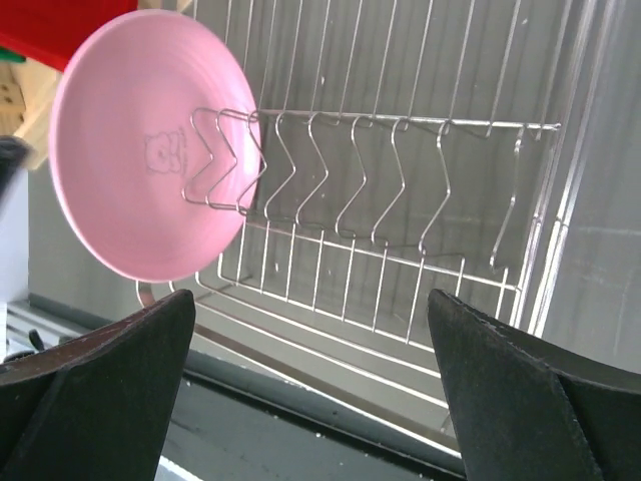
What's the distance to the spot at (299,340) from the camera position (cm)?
The camera is 39.4 centimetres from the spot at (299,340).
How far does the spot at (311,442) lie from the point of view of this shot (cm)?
The spot at (311,442) sits about 39.0 centimetres away.
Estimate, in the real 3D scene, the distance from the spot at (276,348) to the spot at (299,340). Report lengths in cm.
Roughly 3.2 centimetres.
